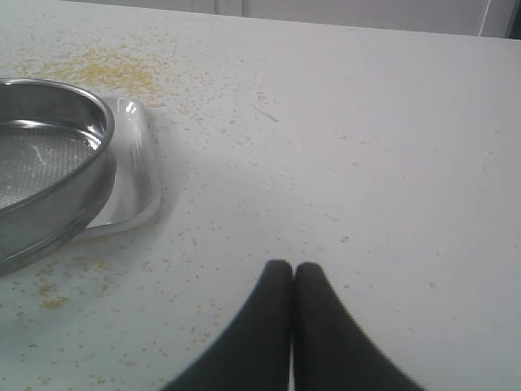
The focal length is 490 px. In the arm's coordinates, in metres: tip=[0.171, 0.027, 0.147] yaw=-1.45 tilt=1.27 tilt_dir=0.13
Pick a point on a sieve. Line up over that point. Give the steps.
Sieve: pixel (48, 97)
Going straight down, the gripper lands: below the picture
Offset right in the picture ≈ -0.200 m
Offset up in the picture ≈ 0.276 m
Picture right, in the arm's axes = (cos(yaw), sin(yaw)) = (cos(-1.45), sin(-1.45)) = (0.121, -0.993)
Picture up, in the arm's axes = (-sin(yaw), cos(yaw)) = (0.993, 0.121)
Move = offset right × picture right + offset up × picture up = -0.200 × (0.121, -0.993) + 0.276 × (0.993, 0.121) = (0.250, 0.232) m
New position = tip + move = (0.171, 0.027) + (0.250, 0.232) = (0.421, 0.259) m
Distance to move = √(0.250² + 0.232²) = 0.341 m
Already lined up (within 0.02 m)? 0.341 ≥ 0.02, so no
